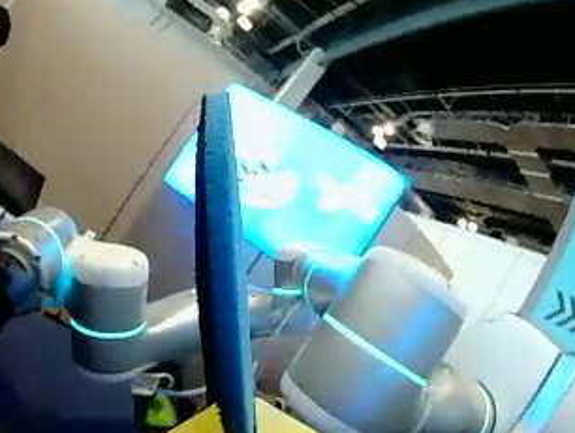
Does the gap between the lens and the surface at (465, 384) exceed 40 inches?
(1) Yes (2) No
(2)
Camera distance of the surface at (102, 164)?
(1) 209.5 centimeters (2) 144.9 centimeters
(1)
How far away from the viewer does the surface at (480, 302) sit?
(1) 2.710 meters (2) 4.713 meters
(1)
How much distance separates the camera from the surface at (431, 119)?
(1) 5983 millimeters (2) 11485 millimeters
(1)
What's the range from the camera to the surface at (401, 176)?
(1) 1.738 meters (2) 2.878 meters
(1)
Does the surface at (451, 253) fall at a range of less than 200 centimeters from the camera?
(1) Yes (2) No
(2)
